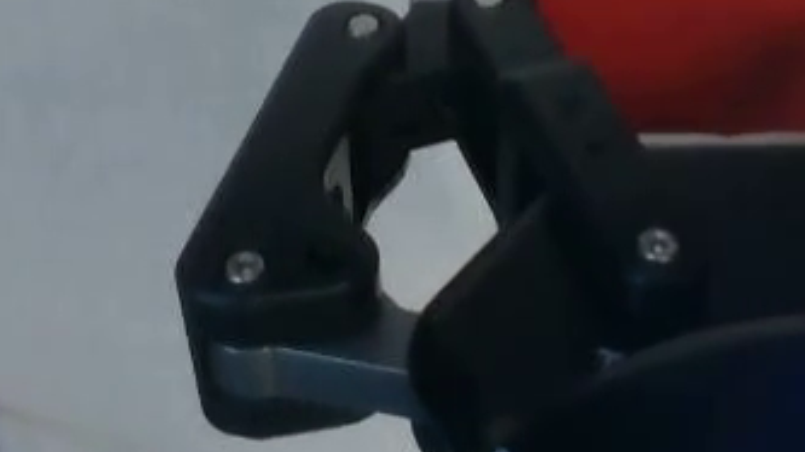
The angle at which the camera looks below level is 48 deg.
